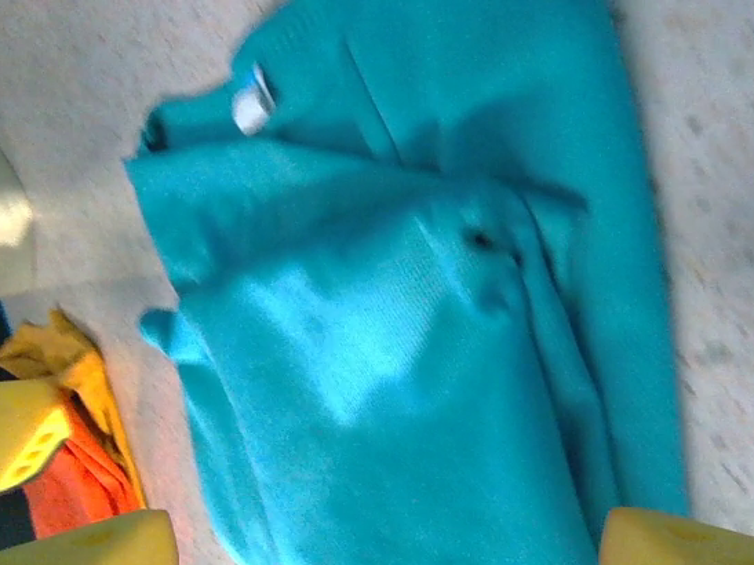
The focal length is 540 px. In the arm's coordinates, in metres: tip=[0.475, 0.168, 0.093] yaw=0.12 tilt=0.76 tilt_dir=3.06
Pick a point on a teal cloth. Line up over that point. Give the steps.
Teal cloth: pixel (415, 338)
Where the gripper would land: (557, 412)
Gap right in the image ≈ -0.036 m
Gap up in the image ≈ 0.015 m
Image right, in the arm's axes = (cos(yaw), sin(yaw)) = (cos(0.12), sin(0.12)) = (0.993, 0.120)
Image up, in the arm's axes = (-sin(yaw), cos(yaw)) = (-0.120, 0.993)
Move = gap right × image right + gap up × image up = -0.036 × (0.993, 0.120) + 0.015 × (-0.120, 0.993) = (-0.038, 0.011) m
Target = tip + move = (0.475, 0.168) + (-0.038, 0.011) = (0.437, 0.179) m
Distance to move = √((-0.038)² + 0.011²) = 0.040 m
Lined up already (within 0.02 m)? 0.040 ≥ 0.02, so no
